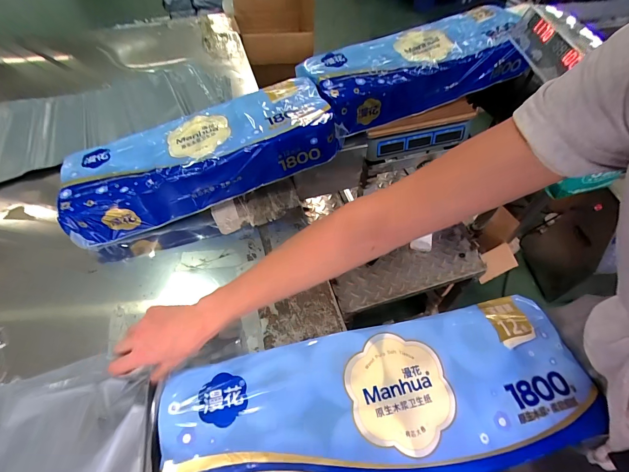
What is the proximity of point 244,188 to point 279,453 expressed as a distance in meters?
0.515

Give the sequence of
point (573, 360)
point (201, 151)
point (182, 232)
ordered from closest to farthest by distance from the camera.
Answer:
1. point (573, 360)
2. point (201, 151)
3. point (182, 232)

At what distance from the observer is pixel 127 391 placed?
44.2cm

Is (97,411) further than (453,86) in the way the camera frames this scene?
No

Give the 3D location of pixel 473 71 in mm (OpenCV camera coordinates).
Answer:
(392, -406, 763)

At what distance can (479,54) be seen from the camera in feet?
2.415

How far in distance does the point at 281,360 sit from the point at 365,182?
57.9 centimetres

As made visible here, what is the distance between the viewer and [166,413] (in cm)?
39.4

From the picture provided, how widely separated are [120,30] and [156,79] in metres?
0.408

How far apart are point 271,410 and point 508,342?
0.367 m

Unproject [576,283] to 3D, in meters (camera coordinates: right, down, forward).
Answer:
(1.026, 0.187, 1.209)

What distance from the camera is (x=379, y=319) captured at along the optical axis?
4.009 ft

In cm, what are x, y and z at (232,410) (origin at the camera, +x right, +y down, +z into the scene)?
(-10.6, 22.6, 40.1)

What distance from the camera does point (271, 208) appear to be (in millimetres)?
751

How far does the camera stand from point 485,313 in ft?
1.665

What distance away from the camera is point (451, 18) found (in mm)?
774

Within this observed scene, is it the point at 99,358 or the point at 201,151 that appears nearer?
the point at 99,358

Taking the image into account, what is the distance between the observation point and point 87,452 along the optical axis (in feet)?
1.378

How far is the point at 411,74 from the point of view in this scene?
696mm

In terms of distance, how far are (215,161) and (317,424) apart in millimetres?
507

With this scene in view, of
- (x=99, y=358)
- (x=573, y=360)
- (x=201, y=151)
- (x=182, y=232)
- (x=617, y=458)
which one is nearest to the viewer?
(x=617, y=458)

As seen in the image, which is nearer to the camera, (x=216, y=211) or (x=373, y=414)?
(x=373, y=414)

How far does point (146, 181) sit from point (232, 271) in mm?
255
